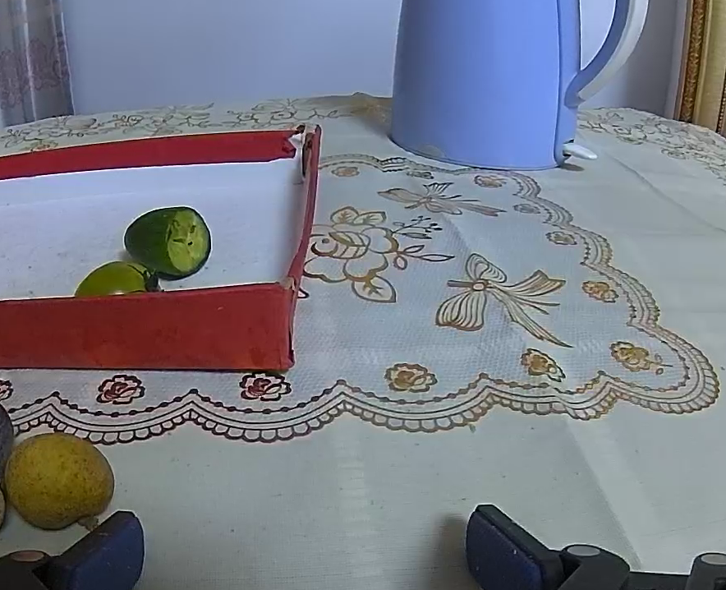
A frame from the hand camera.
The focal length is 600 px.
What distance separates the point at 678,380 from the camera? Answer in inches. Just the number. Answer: 8.7
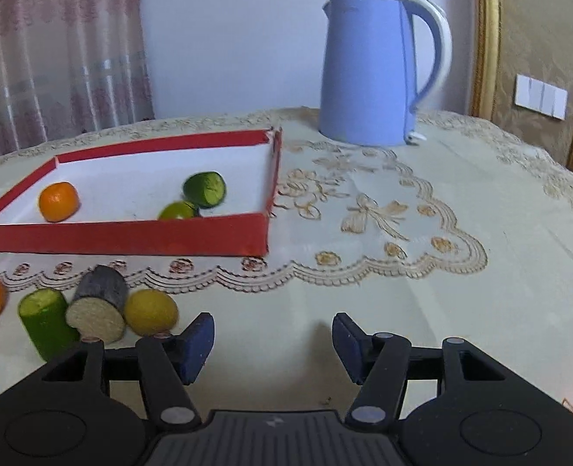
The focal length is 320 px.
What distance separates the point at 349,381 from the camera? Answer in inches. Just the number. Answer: 5.6
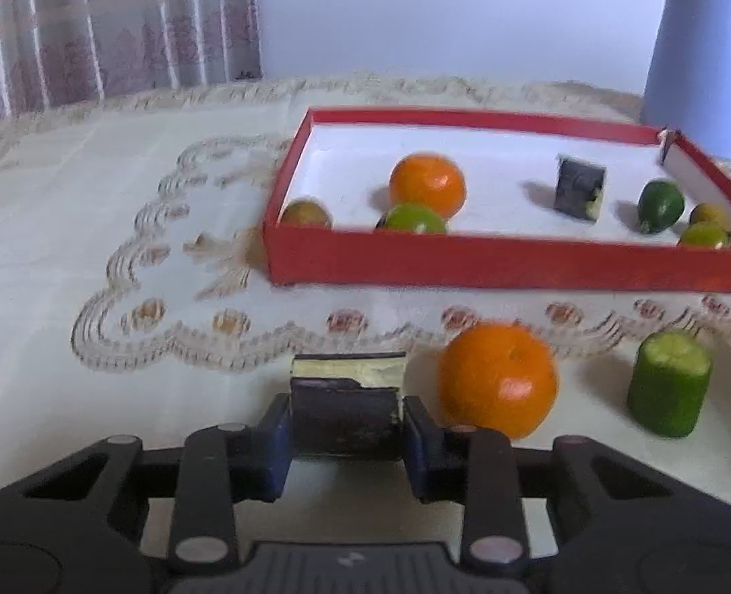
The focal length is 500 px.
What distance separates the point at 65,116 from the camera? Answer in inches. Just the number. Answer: 19.5
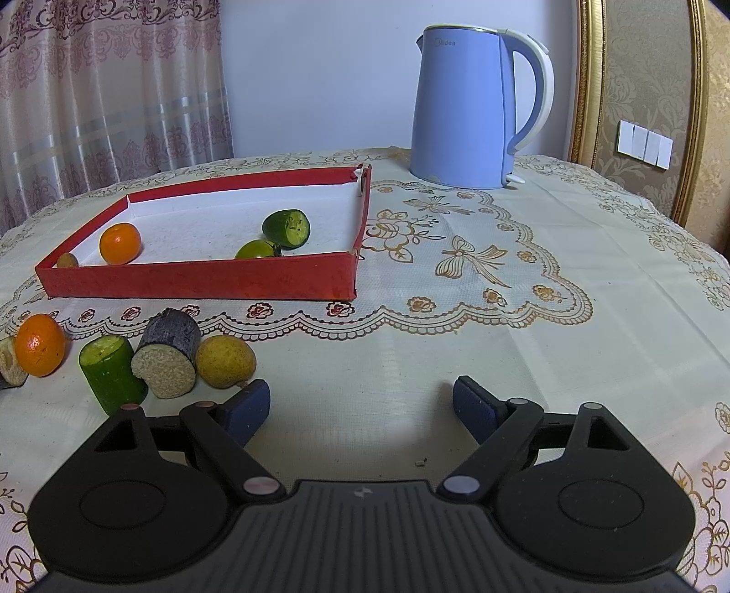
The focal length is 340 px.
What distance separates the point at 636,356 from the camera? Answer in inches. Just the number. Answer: 6.5
